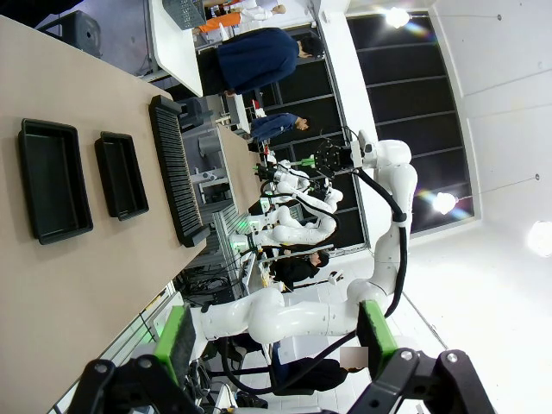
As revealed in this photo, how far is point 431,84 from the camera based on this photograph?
5.357 metres

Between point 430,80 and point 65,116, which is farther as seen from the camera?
point 430,80

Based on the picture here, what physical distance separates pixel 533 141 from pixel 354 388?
4.420m

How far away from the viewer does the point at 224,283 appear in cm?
226.9

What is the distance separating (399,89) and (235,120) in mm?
3978

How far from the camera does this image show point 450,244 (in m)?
5.185

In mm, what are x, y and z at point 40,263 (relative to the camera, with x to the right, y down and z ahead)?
(-351, 78, 367)

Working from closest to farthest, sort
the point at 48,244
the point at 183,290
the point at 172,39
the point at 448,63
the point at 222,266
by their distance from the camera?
1. the point at 48,244
2. the point at 172,39
3. the point at 222,266
4. the point at 183,290
5. the point at 448,63

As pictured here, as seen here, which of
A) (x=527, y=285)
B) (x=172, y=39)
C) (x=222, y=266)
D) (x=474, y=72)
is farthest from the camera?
(x=474, y=72)

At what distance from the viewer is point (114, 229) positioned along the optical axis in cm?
59.5

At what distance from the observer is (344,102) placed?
5.470 metres

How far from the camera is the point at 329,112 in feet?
18.407

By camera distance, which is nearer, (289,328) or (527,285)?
(289,328)

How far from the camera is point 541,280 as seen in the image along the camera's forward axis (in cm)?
313.5

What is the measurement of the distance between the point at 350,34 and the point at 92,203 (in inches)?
240.11

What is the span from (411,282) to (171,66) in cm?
461.7

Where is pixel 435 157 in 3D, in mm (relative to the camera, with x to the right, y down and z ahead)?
(3198, -1081, 5615)

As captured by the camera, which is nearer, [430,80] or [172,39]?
[172,39]

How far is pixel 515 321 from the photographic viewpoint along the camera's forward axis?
9.137ft

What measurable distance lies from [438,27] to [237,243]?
6.127 meters

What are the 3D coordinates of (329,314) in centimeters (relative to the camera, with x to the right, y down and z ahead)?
(17.2, 32.9, 95.1)

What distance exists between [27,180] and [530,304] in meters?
4.569

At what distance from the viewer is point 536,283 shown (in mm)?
3155
